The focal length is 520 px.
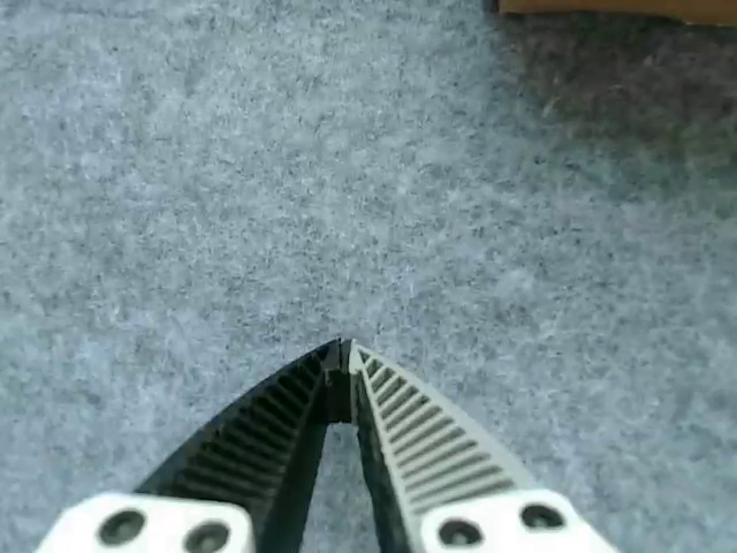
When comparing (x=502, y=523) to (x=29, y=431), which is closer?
(x=502, y=523)

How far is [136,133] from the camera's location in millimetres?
141

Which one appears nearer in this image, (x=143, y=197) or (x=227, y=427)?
(x=227, y=427)

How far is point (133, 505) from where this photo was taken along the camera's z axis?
0.258 feet

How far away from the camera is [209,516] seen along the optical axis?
7.8 centimetres

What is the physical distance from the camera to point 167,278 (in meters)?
0.130

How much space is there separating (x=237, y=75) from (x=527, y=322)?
0.097 meters

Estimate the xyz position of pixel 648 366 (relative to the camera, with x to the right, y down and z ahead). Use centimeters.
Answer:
(6.8, 2.3, 12.4)

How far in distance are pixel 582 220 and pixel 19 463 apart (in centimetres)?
16.0

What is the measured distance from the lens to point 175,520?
0.077 metres

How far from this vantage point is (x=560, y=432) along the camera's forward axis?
12.7cm

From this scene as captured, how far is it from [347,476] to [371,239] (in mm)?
60

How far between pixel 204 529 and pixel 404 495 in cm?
3.2

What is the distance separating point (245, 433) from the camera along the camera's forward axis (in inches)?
3.97

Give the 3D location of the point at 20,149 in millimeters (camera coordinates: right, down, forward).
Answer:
(-93, -33, 144)

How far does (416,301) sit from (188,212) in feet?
0.200

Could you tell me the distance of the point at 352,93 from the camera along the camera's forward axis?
13.1 cm

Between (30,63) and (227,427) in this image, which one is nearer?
(227,427)

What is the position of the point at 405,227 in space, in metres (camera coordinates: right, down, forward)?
(0.011, -0.011, 0.127)

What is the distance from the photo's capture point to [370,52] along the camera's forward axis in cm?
13.2
